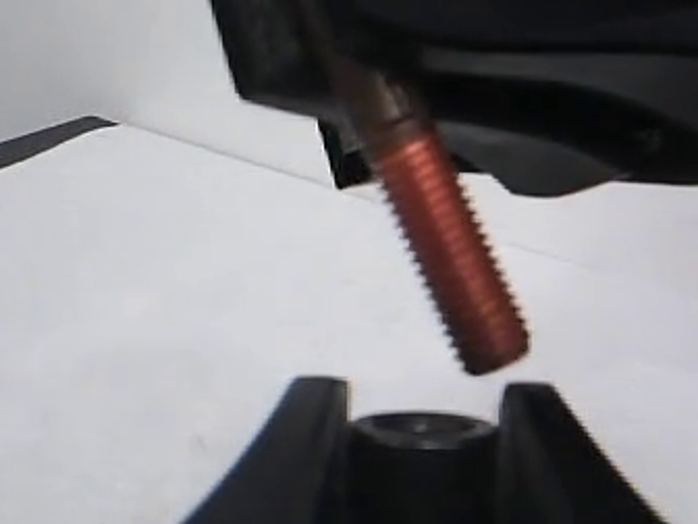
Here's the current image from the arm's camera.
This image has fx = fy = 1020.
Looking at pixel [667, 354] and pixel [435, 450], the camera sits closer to pixel [435, 450].
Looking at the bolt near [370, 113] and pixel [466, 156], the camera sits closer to the bolt near [370, 113].
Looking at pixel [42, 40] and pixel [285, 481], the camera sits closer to pixel [285, 481].
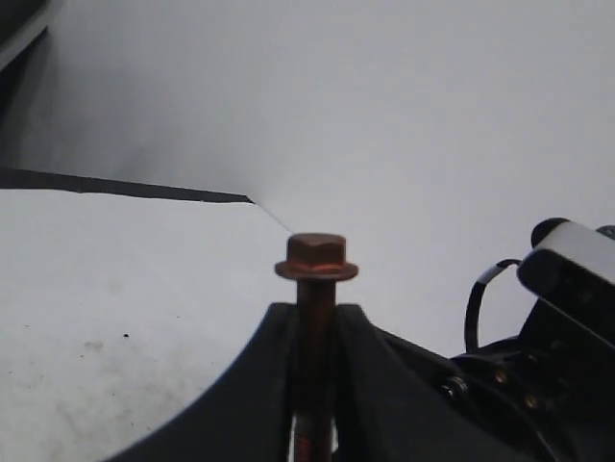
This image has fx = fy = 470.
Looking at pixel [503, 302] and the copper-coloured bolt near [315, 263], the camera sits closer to the copper-coloured bolt near [315, 263].
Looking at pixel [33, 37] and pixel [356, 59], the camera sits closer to pixel [33, 37].
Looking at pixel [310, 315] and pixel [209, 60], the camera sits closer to pixel [310, 315].
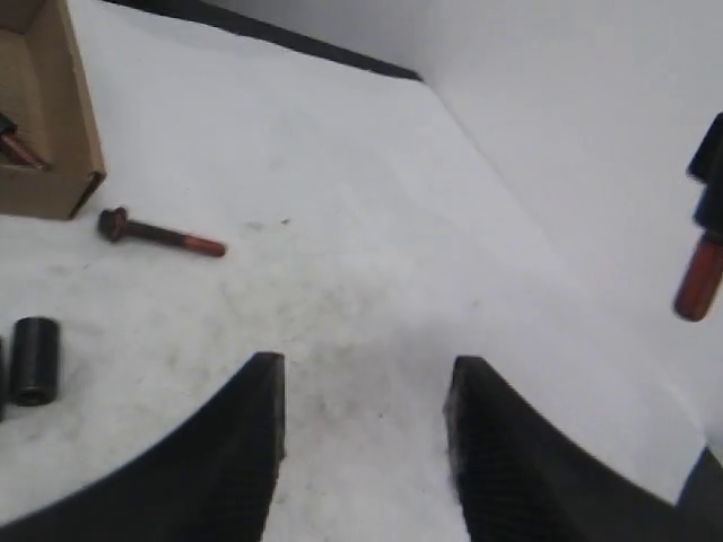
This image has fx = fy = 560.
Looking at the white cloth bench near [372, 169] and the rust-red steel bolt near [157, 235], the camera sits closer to the rust-red steel bolt.
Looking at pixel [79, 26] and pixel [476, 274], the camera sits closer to pixel [79, 26].
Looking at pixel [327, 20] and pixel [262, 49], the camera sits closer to pixel [262, 49].
